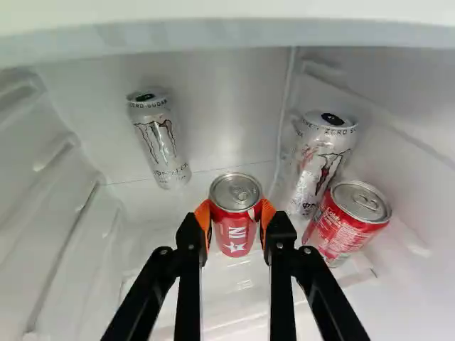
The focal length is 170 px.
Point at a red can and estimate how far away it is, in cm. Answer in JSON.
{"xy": [354, 211], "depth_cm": 15.9}
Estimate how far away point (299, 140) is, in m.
0.185
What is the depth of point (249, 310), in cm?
18.2
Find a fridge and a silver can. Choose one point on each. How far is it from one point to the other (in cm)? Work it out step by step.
Fridge: pixel (86, 212), depth ≈ 27.8 cm
Silver can: pixel (152, 120), depth ≈ 21.8 cm
Gap in the image plane ≈ 19.2 cm
Depth gap = 27.8 - 21.8 = 6.0 cm
Distance = sqrt(gap in the image plane^2 + depth gap^2) = sqrt(19.2^2 + 6.0^2) = 20.1 cm
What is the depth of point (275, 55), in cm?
25.8
